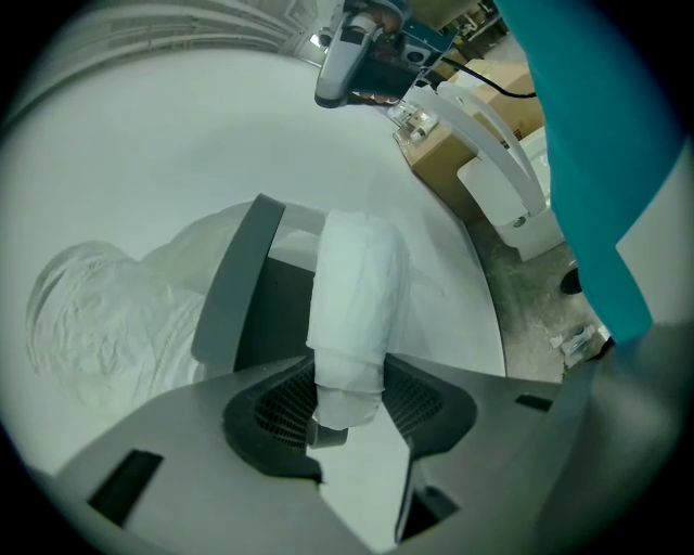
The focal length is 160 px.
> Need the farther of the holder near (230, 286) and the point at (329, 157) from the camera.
Measured from the camera, the farther of the holder near (230, 286) and the point at (329, 157) is the point at (329, 157).
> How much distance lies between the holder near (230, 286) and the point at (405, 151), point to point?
The holder near (230, 286) and the point at (405, 151) sit about 102.4 cm from each other.
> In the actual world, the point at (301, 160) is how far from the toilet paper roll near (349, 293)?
The direct distance between the point at (301, 160) and the toilet paper roll near (349, 293) works out to 32.6 cm.
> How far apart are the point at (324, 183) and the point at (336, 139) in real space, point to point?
Measured point to point, the point at (324, 183) and the point at (336, 139) are 26.6 cm apart.
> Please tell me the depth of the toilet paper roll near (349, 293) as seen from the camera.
The picture puts the toilet paper roll near (349, 293) at a depth of 8.3 cm.
